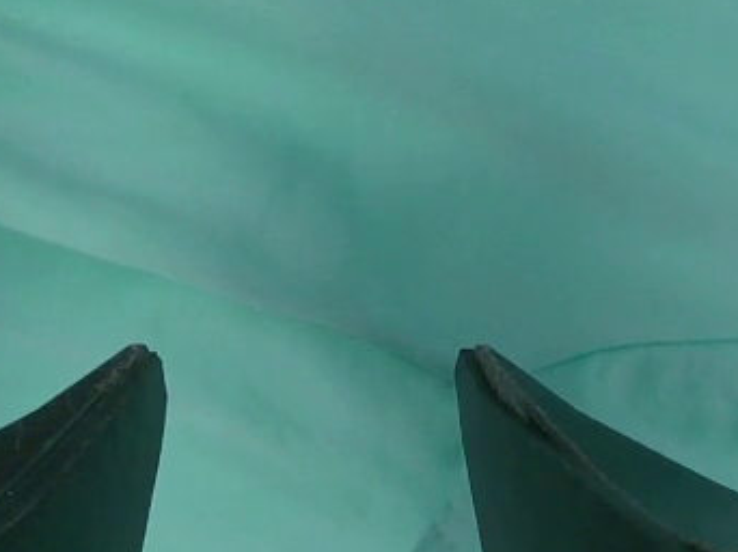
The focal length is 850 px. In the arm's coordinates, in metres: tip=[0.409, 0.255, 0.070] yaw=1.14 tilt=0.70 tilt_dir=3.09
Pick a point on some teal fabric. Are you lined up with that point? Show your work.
Teal fabric: pixel (616, 106)
Where the gripper would land if lowered vertically: (377, 285)
Error right in the image: about 0.050 m
Error up in the image: about 0.043 m
Image right, in the arm's axes = (cos(yaw), sin(yaw)) = (cos(1.14), sin(1.14)) = (0.418, 0.909)
Image up, in the arm's axes = (-sin(yaw), cos(yaw)) = (-0.909, 0.418)
Move = error right * image right + error up * image up = 0.050 * (0.418, 0.909) + 0.043 * (-0.909, 0.418) = (-0.018, 0.063) m
Goal = tip + move = (0.409, 0.255) + (-0.018, 0.063) = (0.391, 0.318) m
Length of the move = sqrt((-0.018)^2 + 0.063^2) = 0.066 m
Lined up (within 0.02 m)? 0.066 >= 0.02, so no
